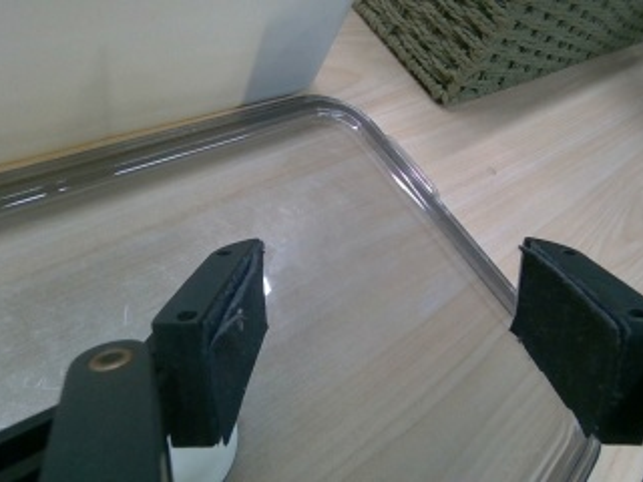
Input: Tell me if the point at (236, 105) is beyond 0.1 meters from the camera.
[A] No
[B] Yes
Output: B
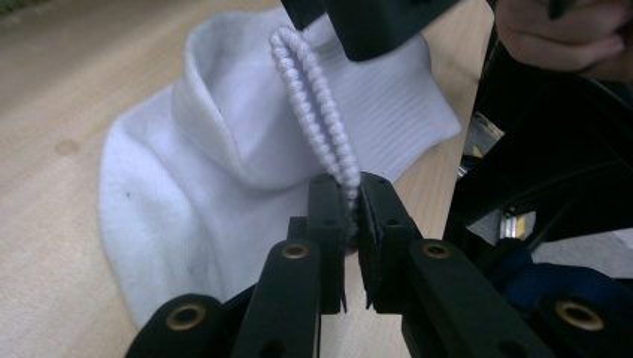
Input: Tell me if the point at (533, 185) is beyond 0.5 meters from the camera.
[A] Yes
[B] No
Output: B
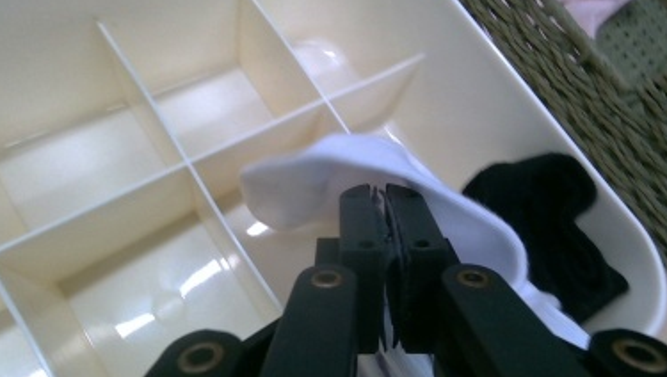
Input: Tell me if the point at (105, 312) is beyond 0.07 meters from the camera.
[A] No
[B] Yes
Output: B
